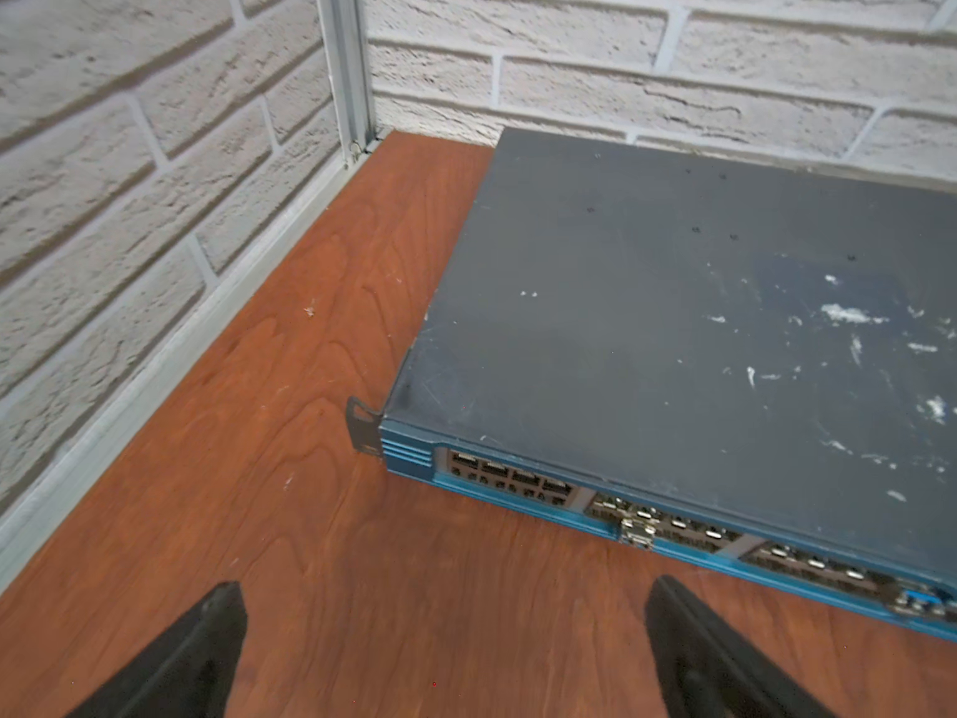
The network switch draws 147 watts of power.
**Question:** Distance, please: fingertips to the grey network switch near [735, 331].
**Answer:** 20.8 cm.

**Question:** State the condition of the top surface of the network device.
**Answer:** Scratched and marked with white scuffs

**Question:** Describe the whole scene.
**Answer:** A dark grey network switch with a blue-trimmed front and rows of ports rests on a reddish-brown wood-grain surface. White brick-patterned walls meet in a corner behind it. Two dark, blurry gripper fingers show at the bottom of the view.

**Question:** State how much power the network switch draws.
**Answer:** 147 watts

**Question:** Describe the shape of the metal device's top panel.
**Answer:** It is a flat, broad rectangle.

